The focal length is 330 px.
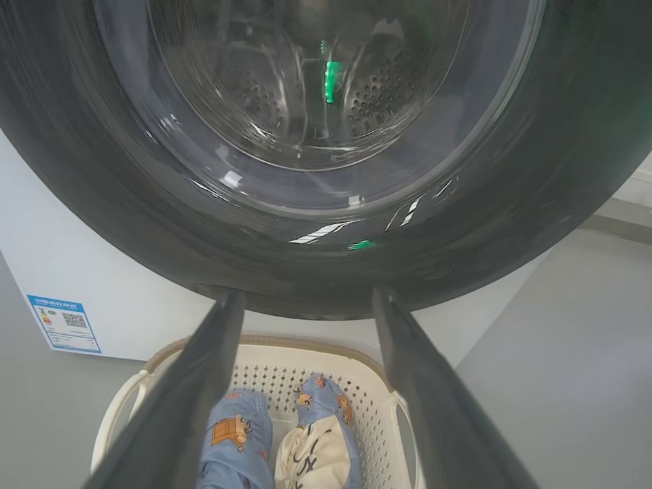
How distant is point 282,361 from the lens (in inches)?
16.78

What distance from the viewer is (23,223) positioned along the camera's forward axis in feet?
1.062

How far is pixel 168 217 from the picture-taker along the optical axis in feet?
0.966

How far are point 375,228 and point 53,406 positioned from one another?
0.481 meters

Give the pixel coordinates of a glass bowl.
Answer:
[305, 89]

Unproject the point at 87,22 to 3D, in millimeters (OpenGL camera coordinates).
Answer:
(-169, 158, -231)

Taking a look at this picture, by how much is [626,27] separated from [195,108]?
31.8 centimetres

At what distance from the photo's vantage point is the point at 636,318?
2.943 ft

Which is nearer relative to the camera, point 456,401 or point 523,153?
point 456,401

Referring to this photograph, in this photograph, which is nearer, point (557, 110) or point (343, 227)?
point (557, 110)

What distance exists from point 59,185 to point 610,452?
87.1 centimetres

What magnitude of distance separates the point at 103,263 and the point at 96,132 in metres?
0.162

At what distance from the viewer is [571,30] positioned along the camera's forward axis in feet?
0.737

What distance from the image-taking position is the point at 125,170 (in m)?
0.273

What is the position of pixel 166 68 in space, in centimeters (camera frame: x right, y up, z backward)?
(-13.2, 14.6, -27.4)

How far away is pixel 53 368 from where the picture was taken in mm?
451

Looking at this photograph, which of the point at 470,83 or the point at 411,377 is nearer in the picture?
the point at 411,377

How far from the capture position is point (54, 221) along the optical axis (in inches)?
12.69
